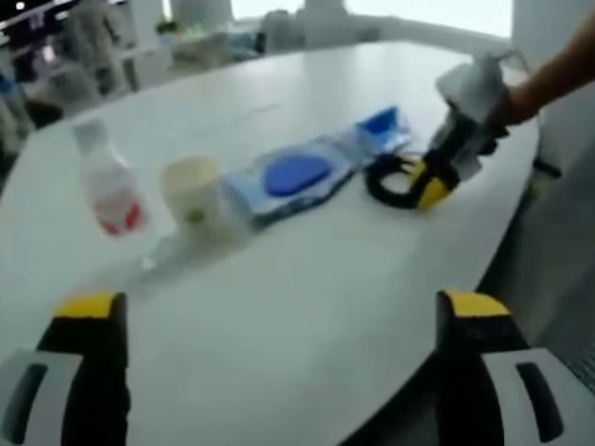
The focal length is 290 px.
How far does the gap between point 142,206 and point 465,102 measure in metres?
0.359

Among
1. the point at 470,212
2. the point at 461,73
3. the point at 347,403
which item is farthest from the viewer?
the point at 470,212

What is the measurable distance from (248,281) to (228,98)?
2.023 feet

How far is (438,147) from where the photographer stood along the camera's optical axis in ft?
1.074

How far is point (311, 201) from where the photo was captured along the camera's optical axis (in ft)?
1.215

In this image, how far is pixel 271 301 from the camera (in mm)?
269

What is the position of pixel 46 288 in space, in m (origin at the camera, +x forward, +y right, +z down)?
(0.252, -0.307, 0.099)

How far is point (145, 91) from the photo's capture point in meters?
0.877

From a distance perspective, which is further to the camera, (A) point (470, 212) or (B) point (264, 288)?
(A) point (470, 212)

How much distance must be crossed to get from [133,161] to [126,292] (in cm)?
31.4

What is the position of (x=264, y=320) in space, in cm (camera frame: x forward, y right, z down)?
(25.4, -2.8, 9.1)

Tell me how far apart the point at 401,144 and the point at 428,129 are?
0.369 ft

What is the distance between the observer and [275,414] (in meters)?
0.187

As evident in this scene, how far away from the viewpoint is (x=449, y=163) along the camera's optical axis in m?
0.311

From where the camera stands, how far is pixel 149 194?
400mm

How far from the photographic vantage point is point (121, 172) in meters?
0.225

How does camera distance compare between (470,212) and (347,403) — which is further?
(470,212)

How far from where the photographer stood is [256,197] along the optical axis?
37.5cm

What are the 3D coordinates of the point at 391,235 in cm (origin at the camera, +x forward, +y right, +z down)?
(32.8, 11.0, 1.7)

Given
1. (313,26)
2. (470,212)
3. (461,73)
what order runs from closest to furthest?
(461,73)
(470,212)
(313,26)

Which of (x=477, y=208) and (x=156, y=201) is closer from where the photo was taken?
(x=477, y=208)

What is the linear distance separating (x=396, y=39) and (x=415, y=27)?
24.3 centimetres

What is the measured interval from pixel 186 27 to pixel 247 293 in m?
3.715
